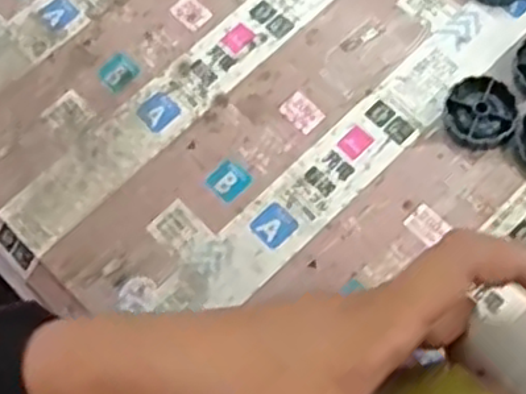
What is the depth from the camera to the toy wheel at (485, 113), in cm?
42.4
